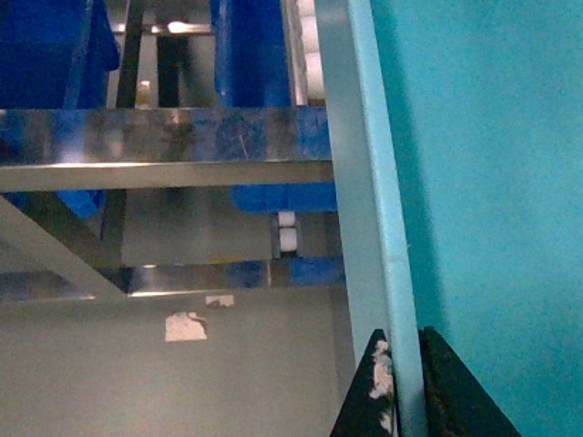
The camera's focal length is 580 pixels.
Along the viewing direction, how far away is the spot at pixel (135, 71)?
Approximately 90.2 centimeters.
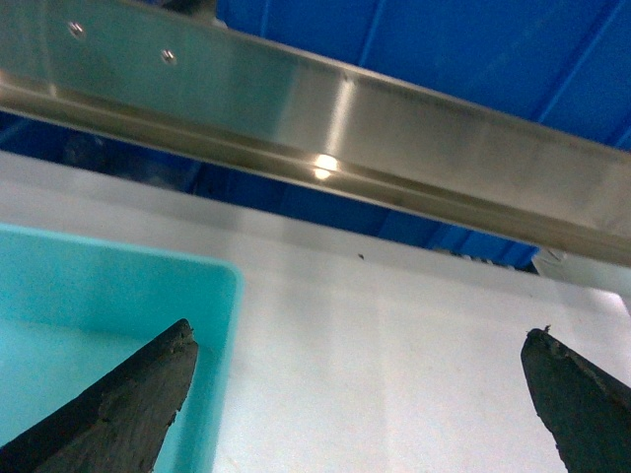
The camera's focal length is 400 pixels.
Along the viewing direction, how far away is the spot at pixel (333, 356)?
Approximately 32.7 centimeters.
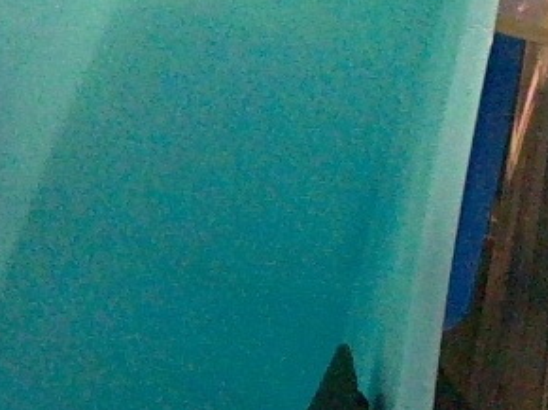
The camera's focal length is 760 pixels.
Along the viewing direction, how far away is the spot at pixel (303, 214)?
Approximately 19.3 centimeters.
